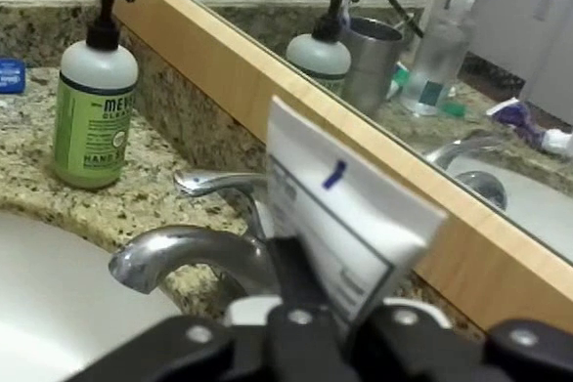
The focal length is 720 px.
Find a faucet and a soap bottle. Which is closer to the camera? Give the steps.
Faucet: at (172, 247), depth ≈ 48.0 cm
Soap bottle: at (98, 73), depth ≈ 60.2 cm
Compare the depths: 48.0 < 60.2
Answer: faucet
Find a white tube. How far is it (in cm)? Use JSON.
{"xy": [364, 225], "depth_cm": 13.6}
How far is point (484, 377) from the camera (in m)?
0.10
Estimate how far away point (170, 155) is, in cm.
73.4
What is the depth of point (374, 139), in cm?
53.0
